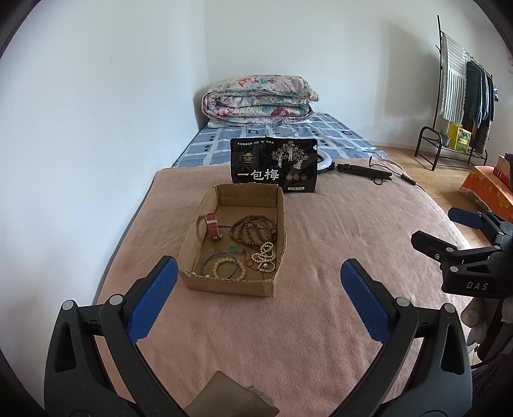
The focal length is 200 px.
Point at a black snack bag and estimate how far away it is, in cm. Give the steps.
Position in the image: (287, 162)
Edge pixels: (230, 162), (317, 165)
Size in pixels = sqrt((317 - 230)**2 + (165 - 162)**2) = 87 px
Actual size ~ 23.4 cm
Depth = focal length * actual size / size in pixels = 200 * 23.4 / 87 = 53.8 cm
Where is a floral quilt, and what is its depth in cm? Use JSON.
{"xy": [253, 99], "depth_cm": 111.6}
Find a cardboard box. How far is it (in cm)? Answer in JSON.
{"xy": [232, 201], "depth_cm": 50.2}
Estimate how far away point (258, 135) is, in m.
1.020
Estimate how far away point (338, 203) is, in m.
0.505
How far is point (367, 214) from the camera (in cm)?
45.9
